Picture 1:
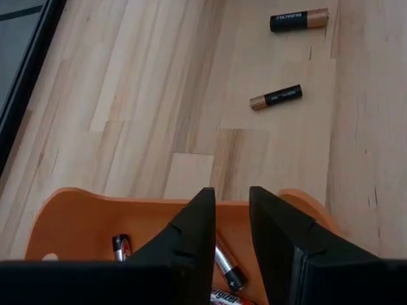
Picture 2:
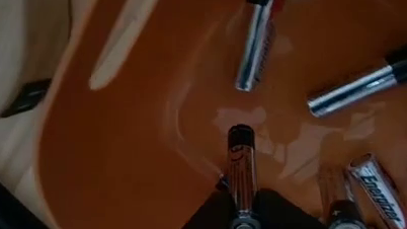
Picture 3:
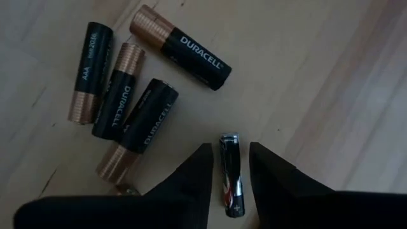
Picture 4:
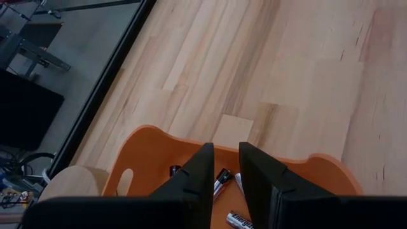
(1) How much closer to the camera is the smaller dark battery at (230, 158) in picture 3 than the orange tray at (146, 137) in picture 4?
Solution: 4.4 inches
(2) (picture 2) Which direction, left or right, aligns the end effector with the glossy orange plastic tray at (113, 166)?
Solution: left
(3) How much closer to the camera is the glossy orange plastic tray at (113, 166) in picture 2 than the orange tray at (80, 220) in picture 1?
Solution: 3.2 inches
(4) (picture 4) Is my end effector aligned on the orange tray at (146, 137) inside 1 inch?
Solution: no
